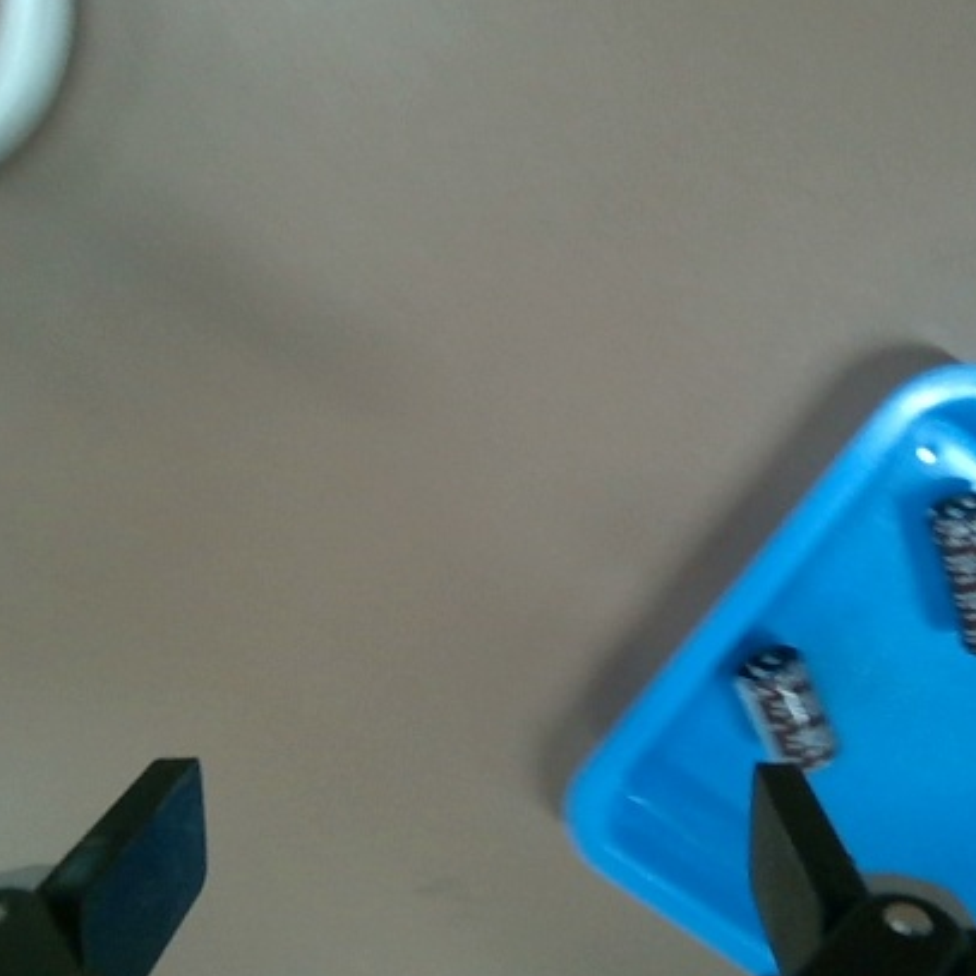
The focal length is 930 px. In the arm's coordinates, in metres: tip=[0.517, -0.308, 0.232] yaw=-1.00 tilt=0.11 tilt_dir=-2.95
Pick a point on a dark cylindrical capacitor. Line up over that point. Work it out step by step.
Dark cylindrical capacitor: at (972, 535)
Going straight down, the gripper lands at: (533, 501)
Error right in the picture: about 0.170 m
Error up in the picture: about -0.008 m
Picture right, in the arm's axes = (cos(yaw), sin(yaw)) = (cos(-1.00), sin(-1.00)) = (0.540, -0.841)
Picture up, in the arm's axes = (-sin(yaw), cos(yaw)) = (0.841, 0.540)
Move = error right * picture right + error up * picture up = 0.170 * (0.540, -0.841) + (-0.008) * (0.841, 0.540) = (0.085, -0.147) m
Goal = tip + move = (0.517, -0.308) + (0.085, -0.147) = (0.602, -0.455) m
Distance to move = sqrt(0.085^2 + (-0.147)^2) = 0.170 m
Lined up to begin with (within 0.02 m)? 0.170 >= 0.02, so no
